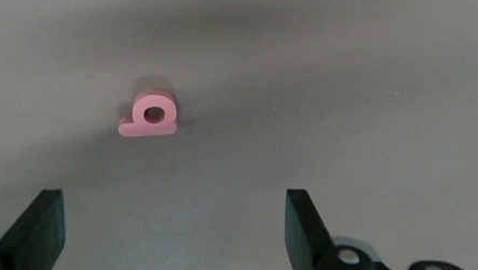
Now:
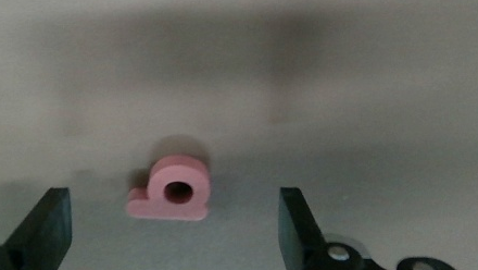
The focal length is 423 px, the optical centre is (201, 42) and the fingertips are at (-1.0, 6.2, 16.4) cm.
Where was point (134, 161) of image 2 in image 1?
[121, 97]
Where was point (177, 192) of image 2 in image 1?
[153, 114]
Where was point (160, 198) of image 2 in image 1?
[141, 120]
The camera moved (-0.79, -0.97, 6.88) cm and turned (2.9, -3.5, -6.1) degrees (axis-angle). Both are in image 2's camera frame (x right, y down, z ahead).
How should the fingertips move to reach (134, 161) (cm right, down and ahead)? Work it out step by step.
Match in image 1: (121, 97)
Lens distortion: small
Corrected for the turn = (121, 97) rotated by (-2.9, 3.5, 6.1) degrees = (140, 111)
Parallax in y = 111 - 161 = -50 px
Pixels from centre = 111 - 42 = 69 px
Depth = (focal length * move down - pixels from centre * move ahead) / parallax = (423 * (-0.97) - 69 * 6.88) / (-50) = (-410.31 - 474.72) / (-50) = -885.03 / (-50) = 17.7 cm
Right of the camera = (x - centre x) * depth / focal length = (134 - 201) * 17.7 / 423 = -2.8 cm
Down from the camera = (y - centre y) * depth / focal length = (161 - 42) * 17.7 / 423 = 5.0 cm
From the fingertips = (right, down, depth) - fingertips = (-2.8, 5.0, 17.7) - (-1.0, 6.2, 16.4) = (-1.8, -1.2, 1.3) cm
Between the fingers? maybe
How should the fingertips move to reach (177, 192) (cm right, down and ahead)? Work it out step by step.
Match in image 1: (153, 114)
Lens distortion: small
Corrected for the turn = (153, 114) rotated by (-2.9, 3.5, 6.1) degrees = (170, 132)
Parallax in y = 132 - 192 = -60 px
Pixels from centre = 132 - 42 = 90 px
Depth = (focal length * move down - pixels from centre * move ahead) / parallax = (423 * (-0.97) - 90 * 6.88) / (-60) = (-410.31 - 619.2) / (-60) = -1029.51 / (-60) = 17.2 cm
Right of the camera = (x - centre x) * depth / focal length = (177 - 201) * 17.2 / 423 = -1.0 cm
Down from the camera = (y - centre y) * depth / focal length = (192 - 42) * 17.2 / 423 = 6.1 cm
From the fingertips = (right, down, depth) - fingertips = (-1.0, 6.1, 17.2) - (-1.0, 6.2, 16.4) = (0.0, -0.1, 0.8) cm
Between the fingers? maybe
